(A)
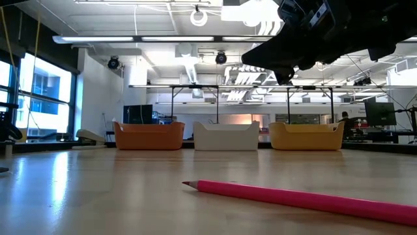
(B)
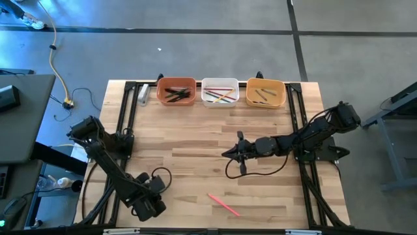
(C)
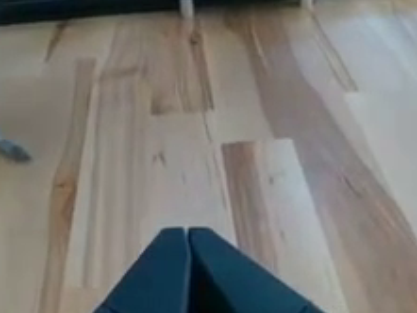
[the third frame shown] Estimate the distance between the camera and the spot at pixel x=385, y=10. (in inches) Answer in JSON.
{"result_in": 21.0}
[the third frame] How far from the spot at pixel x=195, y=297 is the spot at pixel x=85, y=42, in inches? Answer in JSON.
{"result_in": 17.8}
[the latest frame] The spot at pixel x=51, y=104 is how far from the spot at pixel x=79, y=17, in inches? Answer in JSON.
{"result_in": 5.9}
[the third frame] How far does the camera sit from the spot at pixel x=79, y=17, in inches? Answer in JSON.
{"result_in": 21.7}
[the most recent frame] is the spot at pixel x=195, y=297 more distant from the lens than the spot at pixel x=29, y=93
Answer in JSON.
{"result": false}
